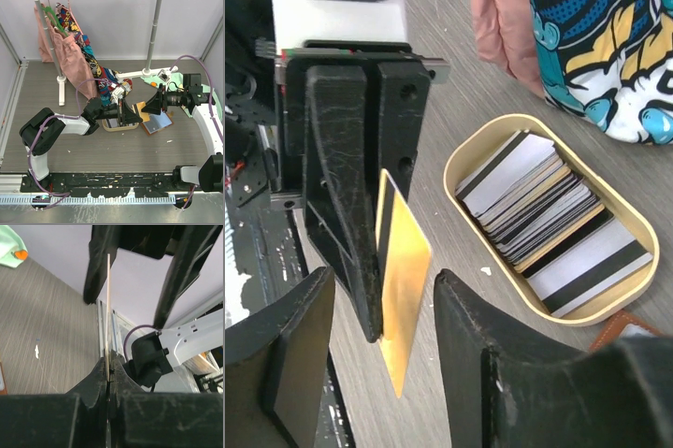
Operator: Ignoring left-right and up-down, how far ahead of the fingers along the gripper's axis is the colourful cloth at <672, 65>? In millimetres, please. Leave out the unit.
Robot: 213
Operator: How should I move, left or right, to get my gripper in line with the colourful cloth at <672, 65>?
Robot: right
